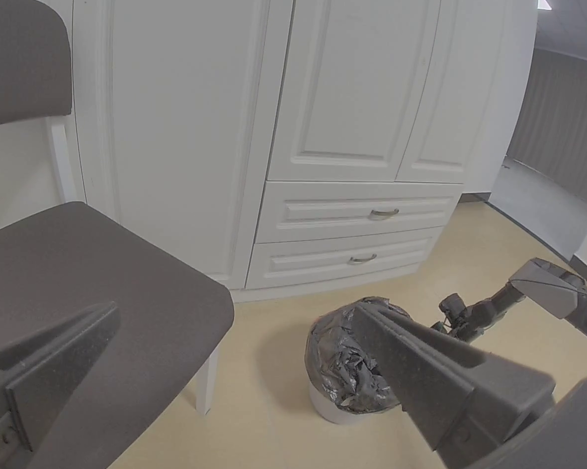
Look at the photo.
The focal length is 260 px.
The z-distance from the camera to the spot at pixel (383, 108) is 575 mm.
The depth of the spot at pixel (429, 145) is 712 mm.
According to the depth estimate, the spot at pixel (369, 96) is 540 mm from the camera.
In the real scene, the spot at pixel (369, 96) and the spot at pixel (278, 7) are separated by 286 mm, point to point.
